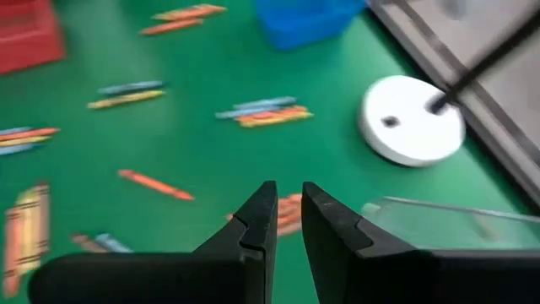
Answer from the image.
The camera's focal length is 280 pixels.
Q: Sideways move to line up with the blue basket at (321, 17), please. In cm, please. Just the number. Count right as positive.
A: 6.6
Q: How far do the fingertips need to slide left or right to match up with the red basket at (30, 39), in cm? Just the number. Use signs: + is right.
A: -32.5
Q: How far vertically does the red basket at (30, 39) sit from the gripper's forward line, in the gripper's own frame, in cm? Just the number. Use signs: + is up.
A: 6.6
Q: In the robot's wrist image, does the tool tip move up or down to aim at the blue basket at (321, 17)?
A: up
Q: Need the left-right offset of the orange crayon at (137, 177) wrt the fingertips. In cm, please. Just the number. Count right as positive.
A: -16.9
